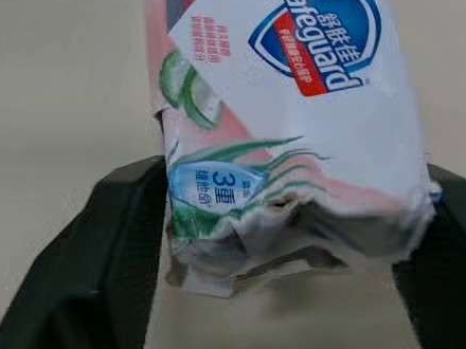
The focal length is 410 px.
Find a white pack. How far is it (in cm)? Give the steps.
Pixel: (283, 92)
Endpoints: (153, 93), (404, 67)
Span in the image = sqrt((404 - 153)^2 + (93 - 67)^2) = 252 px
True span ≈ 5.2 cm
Depth = focal length * true span / span in the image = 410 * 5.2 / 252 = 8.5 cm
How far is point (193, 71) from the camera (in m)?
0.09
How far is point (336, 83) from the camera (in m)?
0.08
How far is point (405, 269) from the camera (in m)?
0.08
